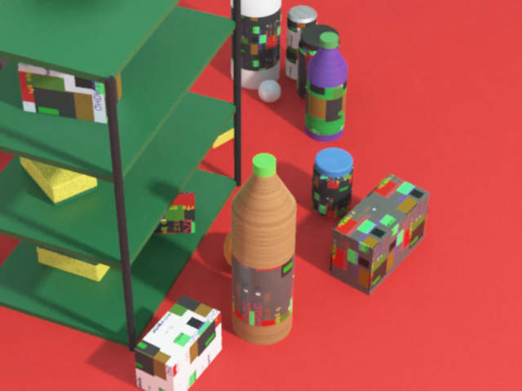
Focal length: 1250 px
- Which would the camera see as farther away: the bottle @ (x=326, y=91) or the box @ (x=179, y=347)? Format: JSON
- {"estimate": "bottle"}
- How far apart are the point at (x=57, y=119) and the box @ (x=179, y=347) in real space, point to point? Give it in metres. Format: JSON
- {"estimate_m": 0.35}
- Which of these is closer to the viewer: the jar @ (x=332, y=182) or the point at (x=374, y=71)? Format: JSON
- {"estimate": "jar @ (x=332, y=182)"}
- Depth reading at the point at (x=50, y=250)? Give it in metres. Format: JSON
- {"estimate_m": 1.88}
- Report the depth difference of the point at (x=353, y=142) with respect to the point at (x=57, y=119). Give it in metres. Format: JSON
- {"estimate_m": 0.48}
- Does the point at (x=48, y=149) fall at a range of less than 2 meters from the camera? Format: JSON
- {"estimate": true}
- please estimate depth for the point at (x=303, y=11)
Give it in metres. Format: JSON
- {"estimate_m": 2.21}
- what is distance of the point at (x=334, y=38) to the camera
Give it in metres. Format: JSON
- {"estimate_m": 2.05}
